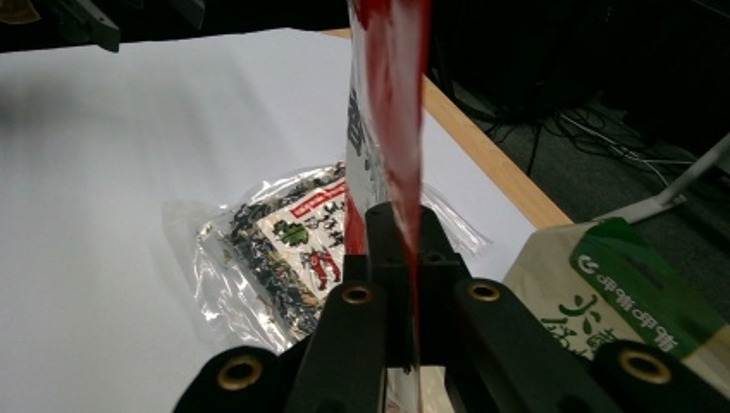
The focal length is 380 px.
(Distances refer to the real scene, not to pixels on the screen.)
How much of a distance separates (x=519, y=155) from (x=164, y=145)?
4.893 feet

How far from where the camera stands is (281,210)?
1.207 ft

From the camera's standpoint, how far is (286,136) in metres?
0.464

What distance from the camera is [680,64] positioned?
5.113 feet

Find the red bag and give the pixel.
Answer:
(391, 85)

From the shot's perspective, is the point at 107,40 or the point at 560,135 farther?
the point at 560,135

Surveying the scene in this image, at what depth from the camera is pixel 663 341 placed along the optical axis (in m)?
0.188

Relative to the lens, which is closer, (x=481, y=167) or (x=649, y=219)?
(x=481, y=167)

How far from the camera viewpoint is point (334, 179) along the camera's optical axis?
408 mm

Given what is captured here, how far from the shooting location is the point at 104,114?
443 mm

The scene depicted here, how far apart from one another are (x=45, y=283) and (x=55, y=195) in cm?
10.1

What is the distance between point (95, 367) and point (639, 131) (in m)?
2.241

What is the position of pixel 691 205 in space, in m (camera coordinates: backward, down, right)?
(-1.535, -0.003, 1.351)

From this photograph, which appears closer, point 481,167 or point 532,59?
point 481,167

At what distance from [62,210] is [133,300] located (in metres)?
0.129

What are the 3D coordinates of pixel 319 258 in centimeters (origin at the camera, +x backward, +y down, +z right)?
(-34.1, 4.8, -4.1)

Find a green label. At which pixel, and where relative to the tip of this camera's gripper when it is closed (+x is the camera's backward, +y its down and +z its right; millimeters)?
[629,291], offset (-89, 40, 135)

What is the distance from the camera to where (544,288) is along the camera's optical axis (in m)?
0.253

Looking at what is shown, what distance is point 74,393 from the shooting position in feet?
0.860
